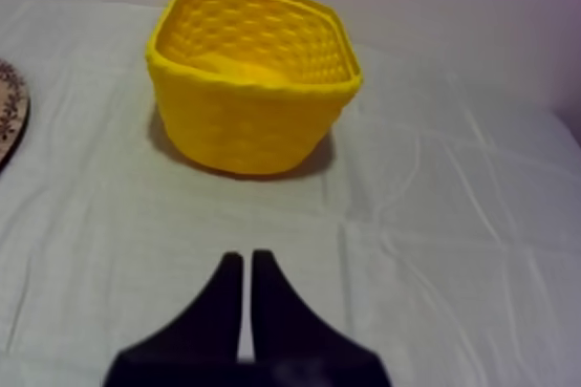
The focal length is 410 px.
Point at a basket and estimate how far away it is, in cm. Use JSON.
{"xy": [251, 119], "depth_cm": 30.5}
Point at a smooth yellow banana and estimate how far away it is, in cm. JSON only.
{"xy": [230, 63], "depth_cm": 47.9}
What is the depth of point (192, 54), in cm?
44.7
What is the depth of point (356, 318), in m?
0.293
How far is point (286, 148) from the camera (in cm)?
34.3
